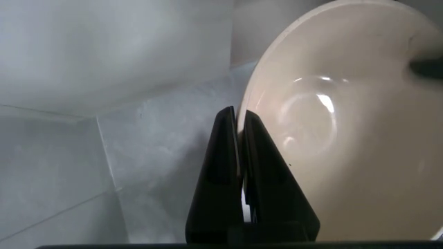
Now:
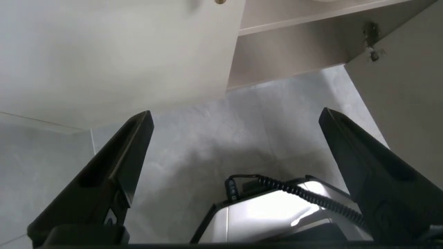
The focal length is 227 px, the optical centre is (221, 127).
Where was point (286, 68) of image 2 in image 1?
hidden
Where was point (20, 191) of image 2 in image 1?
[29, 182]
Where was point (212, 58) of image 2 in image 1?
[207, 30]
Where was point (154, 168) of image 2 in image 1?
[162, 152]
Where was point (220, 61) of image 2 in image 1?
[217, 33]
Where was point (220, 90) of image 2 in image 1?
[223, 67]
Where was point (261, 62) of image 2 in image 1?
[266, 33]
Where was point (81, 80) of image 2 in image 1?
[68, 64]
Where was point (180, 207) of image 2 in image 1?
[191, 189]
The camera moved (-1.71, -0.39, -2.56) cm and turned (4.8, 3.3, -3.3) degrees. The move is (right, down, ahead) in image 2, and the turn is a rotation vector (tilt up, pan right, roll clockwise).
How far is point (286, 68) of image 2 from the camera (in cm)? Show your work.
Match in image 1: hidden, so can't triangulate
Depth by eye ≈ 61.4 cm
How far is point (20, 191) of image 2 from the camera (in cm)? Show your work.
Match in image 1: (29, 182)
Lens distortion: small
Without the rotation = (29, 182) rotated by (-4.8, -3.3, 3.3) degrees = (-3, 194)
Shift in x = -3 − 20 = -23 px
Pixels from centre = -3 − 221 = -224 px
Depth = (focal length × move right − pixels from centre × move ahead) ÷ shift = (227 × (-1.71) − (-224) × (-2.56)) ÷ (-23) = (-388.17 − 573.44) ÷ (-23) = -961.61 ÷ (-23) = 41.8 cm
